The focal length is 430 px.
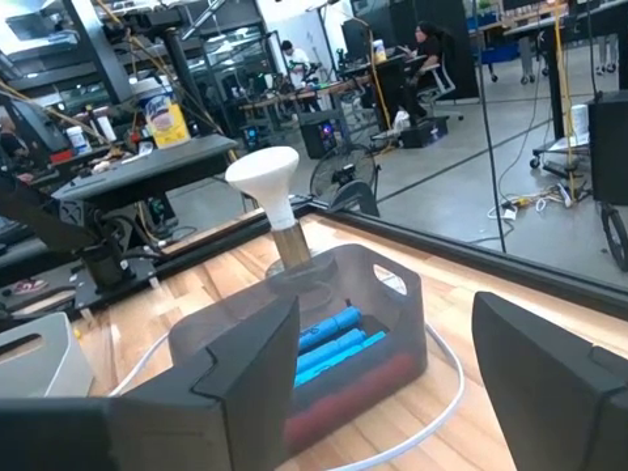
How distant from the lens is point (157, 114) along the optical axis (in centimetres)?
138.0

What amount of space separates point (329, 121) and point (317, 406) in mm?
4316

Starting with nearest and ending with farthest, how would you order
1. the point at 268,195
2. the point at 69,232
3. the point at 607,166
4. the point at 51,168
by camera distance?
the point at 268,195 → the point at 69,232 → the point at 607,166 → the point at 51,168

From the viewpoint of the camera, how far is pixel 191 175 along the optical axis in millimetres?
1031

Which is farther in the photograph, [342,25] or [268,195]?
[342,25]

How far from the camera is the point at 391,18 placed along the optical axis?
415.3cm

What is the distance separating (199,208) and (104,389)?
3.00 meters

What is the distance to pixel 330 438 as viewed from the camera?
319 millimetres

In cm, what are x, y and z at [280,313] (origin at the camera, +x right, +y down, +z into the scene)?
(-0.7, 1.7, 9.1)

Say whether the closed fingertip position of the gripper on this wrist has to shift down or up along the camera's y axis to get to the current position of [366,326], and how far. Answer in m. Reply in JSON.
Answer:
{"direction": "down", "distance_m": 0.072}

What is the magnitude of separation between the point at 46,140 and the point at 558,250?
388.0cm

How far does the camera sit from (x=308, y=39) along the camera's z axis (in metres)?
4.53

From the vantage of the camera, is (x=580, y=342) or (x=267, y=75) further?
(x=267, y=75)

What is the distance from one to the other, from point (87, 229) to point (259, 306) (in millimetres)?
392

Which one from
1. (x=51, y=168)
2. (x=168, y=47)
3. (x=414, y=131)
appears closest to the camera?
(x=168, y=47)

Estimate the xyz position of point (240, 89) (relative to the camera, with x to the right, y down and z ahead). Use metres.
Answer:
(-0.778, -1.561, 4.609)

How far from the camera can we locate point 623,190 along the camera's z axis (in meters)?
1.99

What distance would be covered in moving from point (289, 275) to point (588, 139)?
2.29 meters

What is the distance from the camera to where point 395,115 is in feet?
14.60

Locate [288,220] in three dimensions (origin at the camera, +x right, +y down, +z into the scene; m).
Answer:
(-0.032, -0.019, 0.557)

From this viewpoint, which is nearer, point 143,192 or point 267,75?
point 143,192

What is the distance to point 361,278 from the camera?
437 millimetres

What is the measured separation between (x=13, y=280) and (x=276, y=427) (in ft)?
3.61

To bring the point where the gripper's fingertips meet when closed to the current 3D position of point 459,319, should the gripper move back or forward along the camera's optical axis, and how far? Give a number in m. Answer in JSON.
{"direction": "forward", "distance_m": 0.294}

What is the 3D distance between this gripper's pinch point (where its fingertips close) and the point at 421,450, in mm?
228

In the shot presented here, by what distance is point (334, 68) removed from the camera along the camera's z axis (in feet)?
14.93

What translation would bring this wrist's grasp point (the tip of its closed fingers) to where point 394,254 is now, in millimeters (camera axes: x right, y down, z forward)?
(92, 7, 467)
